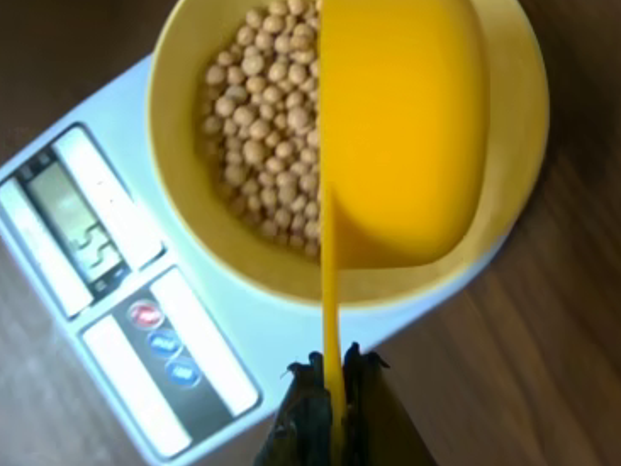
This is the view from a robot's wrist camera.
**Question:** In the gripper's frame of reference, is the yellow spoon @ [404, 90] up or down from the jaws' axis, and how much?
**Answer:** 5 cm up

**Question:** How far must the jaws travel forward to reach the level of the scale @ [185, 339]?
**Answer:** 11 cm

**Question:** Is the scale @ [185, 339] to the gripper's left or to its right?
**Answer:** left

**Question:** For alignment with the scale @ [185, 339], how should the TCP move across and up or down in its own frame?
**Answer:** 6 cm left; 7 cm down

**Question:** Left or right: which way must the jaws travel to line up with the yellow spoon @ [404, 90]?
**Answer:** right

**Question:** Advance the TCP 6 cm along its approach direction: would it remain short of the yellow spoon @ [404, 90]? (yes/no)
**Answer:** no

